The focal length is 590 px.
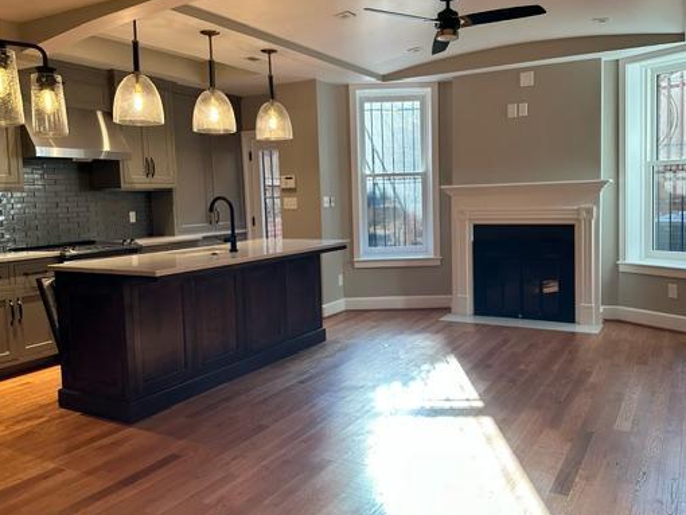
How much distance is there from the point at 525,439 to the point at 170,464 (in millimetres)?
1816

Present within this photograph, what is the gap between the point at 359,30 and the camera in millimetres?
4698

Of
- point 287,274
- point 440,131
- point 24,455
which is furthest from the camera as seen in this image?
point 440,131

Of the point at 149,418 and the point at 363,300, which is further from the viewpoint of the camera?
the point at 363,300

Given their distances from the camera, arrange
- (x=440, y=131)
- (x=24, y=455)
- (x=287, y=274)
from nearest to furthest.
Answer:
(x=24, y=455)
(x=287, y=274)
(x=440, y=131)

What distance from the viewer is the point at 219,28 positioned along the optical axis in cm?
426

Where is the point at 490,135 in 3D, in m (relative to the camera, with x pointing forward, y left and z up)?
(5.90, -1.49, 1.24)

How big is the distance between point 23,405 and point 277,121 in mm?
2542

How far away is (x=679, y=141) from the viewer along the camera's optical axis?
5181mm

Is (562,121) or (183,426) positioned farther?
(562,121)

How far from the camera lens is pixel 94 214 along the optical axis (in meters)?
5.88

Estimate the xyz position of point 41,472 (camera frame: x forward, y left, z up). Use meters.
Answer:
(2.98, 1.47, -1.05)

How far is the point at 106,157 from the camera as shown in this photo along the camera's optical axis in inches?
214

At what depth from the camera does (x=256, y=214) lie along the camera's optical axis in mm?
7096

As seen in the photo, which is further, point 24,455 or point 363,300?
point 363,300

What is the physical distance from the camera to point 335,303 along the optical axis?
6.50m

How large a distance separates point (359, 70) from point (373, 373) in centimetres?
315

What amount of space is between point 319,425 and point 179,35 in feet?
9.88

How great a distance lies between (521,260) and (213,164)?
3.55 meters

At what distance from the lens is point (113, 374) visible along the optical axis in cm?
360

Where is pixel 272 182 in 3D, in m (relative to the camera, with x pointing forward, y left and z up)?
(7.00, 0.83, 0.89)

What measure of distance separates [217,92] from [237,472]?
2.32 m

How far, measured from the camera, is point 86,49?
16.3ft
